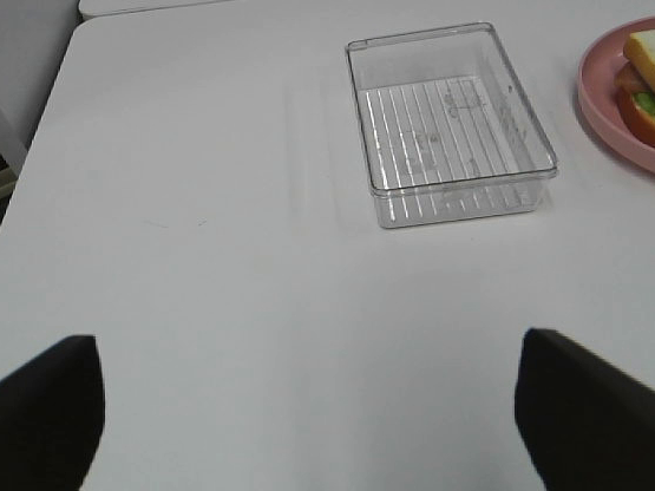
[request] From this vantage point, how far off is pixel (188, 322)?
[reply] Approximately 41.5 cm.
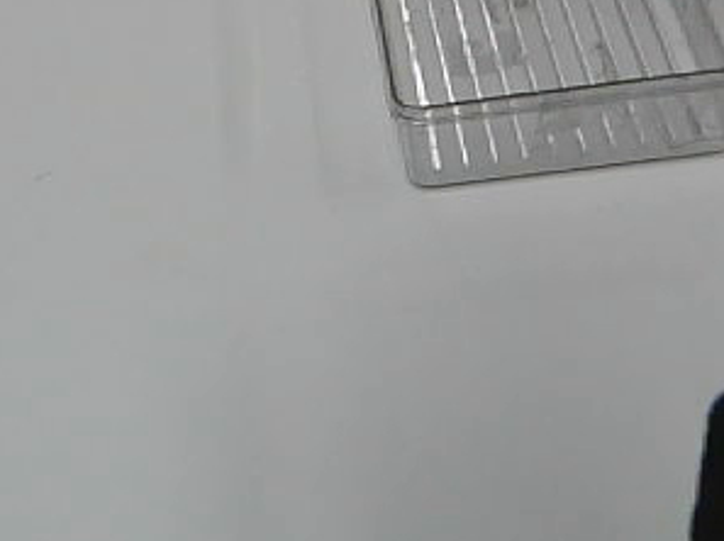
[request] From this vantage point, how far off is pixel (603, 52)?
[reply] Approximately 48.9 cm.
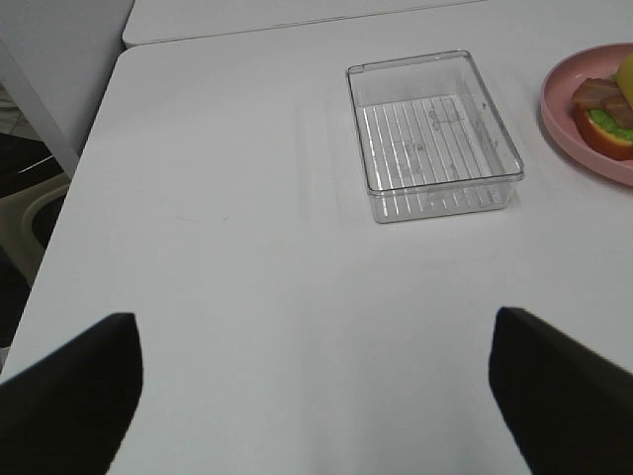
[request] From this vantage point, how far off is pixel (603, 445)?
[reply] Approximately 7.9 cm.
